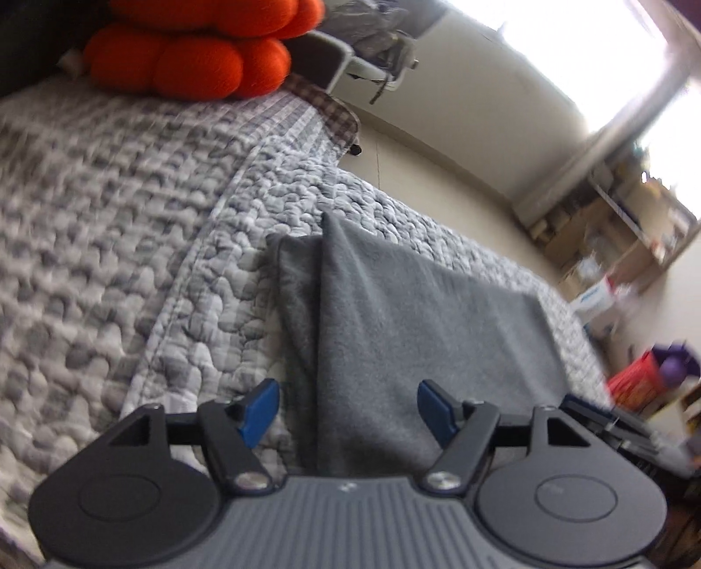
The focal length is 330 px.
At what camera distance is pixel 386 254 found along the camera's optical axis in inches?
10.05

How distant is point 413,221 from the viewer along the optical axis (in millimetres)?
374

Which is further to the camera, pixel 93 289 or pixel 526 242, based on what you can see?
pixel 526 242

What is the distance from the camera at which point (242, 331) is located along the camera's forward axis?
18.3 centimetres

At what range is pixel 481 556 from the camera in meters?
0.041

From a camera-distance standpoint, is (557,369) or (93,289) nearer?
(93,289)

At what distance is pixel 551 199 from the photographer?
1989mm

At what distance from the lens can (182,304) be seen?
0.583 feet

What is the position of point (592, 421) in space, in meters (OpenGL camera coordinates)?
(0.201, -0.092, -0.201)

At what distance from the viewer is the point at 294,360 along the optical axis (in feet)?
0.600

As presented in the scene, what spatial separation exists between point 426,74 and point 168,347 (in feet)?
7.447

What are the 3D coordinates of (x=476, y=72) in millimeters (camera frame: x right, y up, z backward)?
(867, 1571, -1625)

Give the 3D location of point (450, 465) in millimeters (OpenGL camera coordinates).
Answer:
(25, -37, -69)

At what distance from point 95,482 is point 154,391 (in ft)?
0.318

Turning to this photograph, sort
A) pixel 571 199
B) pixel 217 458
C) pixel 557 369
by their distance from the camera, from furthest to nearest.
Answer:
pixel 571 199 → pixel 557 369 → pixel 217 458

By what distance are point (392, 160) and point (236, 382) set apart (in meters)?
1.833

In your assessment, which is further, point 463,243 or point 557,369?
point 463,243

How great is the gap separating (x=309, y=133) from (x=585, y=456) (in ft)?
1.899

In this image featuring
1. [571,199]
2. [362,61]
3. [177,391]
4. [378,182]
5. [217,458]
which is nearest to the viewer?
[217,458]

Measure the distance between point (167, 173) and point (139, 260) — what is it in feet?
0.372

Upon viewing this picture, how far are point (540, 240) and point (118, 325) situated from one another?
8.617 feet

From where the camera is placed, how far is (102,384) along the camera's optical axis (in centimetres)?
13.6

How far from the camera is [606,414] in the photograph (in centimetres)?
21.3
